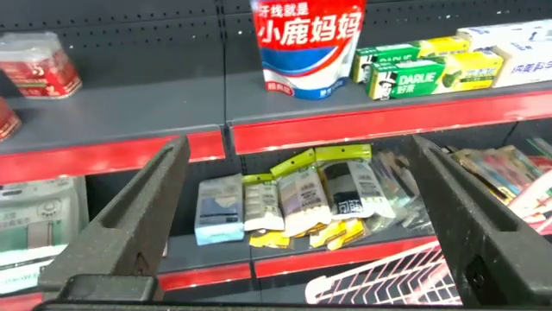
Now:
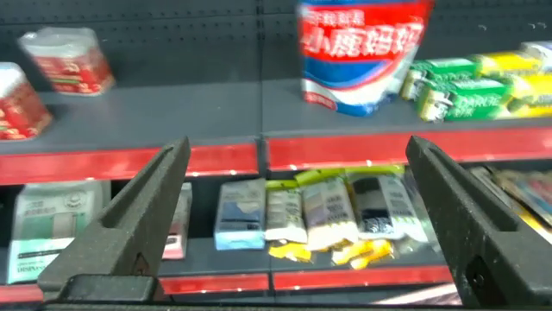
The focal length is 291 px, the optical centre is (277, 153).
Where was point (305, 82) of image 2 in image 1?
[266, 73]
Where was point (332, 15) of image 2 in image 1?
[280, 8]
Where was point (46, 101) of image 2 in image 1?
[13, 106]
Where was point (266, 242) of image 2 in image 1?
[245, 233]
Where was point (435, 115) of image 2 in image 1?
[381, 93]
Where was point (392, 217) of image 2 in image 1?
[361, 198]
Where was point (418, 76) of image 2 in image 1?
[365, 60]
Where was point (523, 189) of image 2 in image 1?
[479, 164]
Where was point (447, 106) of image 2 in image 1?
[390, 84]
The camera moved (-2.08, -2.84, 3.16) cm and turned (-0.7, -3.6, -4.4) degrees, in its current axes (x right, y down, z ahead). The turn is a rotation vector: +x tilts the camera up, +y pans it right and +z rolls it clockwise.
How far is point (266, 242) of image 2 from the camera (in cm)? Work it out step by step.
In image 1: (245, 233)
Lens distortion: small
Corrected for the turn = (245, 233) rotated by (0.7, 3.6, 4.4) degrees = (258, 227)
Parallax in y = 227 - 242 = -15 px
Pixels from centre = 227 - 153 = 74 px
Depth = (focal length * move down - pixels from centre * move ahead) / parallax = (291 * (-2.84) - 74 * 3.16) / (-15) = (-826.44 - 233.84) / (-15) = -1060.28 / (-15) = 70.7 cm
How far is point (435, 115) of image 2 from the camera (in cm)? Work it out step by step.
In image 1: (381, 93)
Lens distortion: small
Corrected for the turn = (381, 93) rotated by (0.7, 3.6, 4.4) degrees = (407, 97)
Parallax in x = 407 - 435 = -28 px
Pixels from centre = 407 - 277 = 130 px
Depth = (focal length * move right - pixels from centre * move ahead) / parallax = (291 * (-2.08) - 130 * 3.16) / (-28) = (-605.28 - 410.8) / (-28) = -1016.08 / (-28) = 36.3 cm
